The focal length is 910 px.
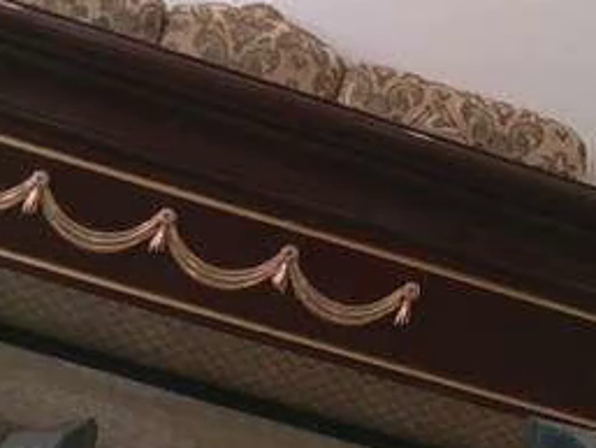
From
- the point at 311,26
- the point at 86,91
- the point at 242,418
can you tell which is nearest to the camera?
the point at 86,91

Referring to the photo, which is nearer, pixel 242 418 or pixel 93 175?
pixel 93 175

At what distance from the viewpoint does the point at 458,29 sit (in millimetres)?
2915

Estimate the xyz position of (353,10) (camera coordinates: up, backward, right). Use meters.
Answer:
(0.674, -2.877, 0.173)

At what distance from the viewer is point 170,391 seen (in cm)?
192.6

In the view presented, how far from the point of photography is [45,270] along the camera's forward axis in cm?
75.6

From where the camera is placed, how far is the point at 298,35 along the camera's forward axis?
8.640 ft

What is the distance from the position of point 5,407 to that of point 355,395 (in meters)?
0.791

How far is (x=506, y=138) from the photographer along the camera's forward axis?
260.3 centimetres

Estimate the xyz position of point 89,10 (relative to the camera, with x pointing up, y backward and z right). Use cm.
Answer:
(57.9, -244.8, -56.7)

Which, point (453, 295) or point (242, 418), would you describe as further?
point (242, 418)

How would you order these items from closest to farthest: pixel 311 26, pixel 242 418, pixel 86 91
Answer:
pixel 86 91
pixel 242 418
pixel 311 26

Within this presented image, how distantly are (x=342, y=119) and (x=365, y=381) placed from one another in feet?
4.197

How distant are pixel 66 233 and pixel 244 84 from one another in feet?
0.639

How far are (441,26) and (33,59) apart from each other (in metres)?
2.331

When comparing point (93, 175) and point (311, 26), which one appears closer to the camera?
point (93, 175)

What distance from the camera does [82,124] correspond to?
29.46 inches

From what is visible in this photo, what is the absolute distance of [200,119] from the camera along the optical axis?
75.3cm

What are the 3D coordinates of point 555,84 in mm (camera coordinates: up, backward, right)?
(448, -2950, 826)

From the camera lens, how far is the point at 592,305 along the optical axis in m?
0.807

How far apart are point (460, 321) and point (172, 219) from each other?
0.265m

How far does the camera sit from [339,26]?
9.423ft

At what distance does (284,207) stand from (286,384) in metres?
1.223
